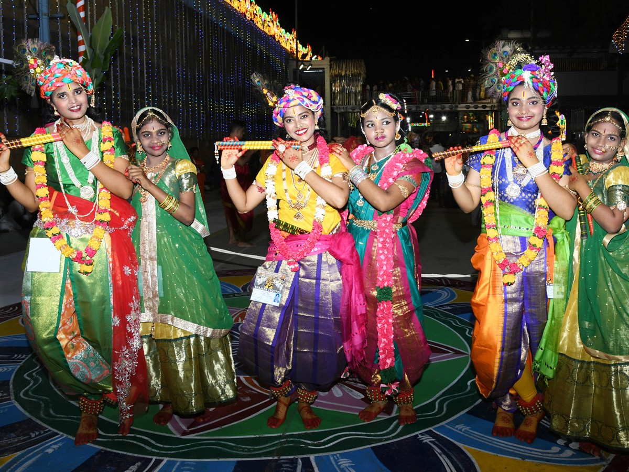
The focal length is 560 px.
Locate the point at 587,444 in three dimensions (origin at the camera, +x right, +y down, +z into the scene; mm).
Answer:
(1451, 1109, 2992)

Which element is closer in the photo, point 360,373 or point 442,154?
point 442,154

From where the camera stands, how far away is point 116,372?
318 centimetres

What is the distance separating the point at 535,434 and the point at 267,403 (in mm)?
1626

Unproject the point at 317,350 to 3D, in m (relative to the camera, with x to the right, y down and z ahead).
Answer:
(0.02, 0.65, 3.22)

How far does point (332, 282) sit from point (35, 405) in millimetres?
2101

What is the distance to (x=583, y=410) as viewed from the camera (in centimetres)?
290

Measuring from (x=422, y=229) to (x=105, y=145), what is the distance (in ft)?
26.9

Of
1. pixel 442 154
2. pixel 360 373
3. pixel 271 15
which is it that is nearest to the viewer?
pixel 442 154

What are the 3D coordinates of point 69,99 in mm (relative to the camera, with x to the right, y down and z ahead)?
(-1336, -746, 3080)

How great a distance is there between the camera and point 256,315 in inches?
128

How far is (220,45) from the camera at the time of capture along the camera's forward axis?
19.2 m

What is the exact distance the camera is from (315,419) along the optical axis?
10.9 feet

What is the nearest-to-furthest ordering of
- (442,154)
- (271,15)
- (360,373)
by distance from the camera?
(442,154)
(360,373)
(271,15)

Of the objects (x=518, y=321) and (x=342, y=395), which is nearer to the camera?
(x=518, y=321)

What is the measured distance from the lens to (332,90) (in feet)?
83.0

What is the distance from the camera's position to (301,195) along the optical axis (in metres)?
3.23

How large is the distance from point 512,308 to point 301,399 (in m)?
1.35

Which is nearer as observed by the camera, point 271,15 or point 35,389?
point 35,389

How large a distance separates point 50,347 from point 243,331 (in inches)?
41.5

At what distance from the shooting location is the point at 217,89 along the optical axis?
62.7 ft

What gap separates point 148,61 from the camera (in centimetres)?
1421

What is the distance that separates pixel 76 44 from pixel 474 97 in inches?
764
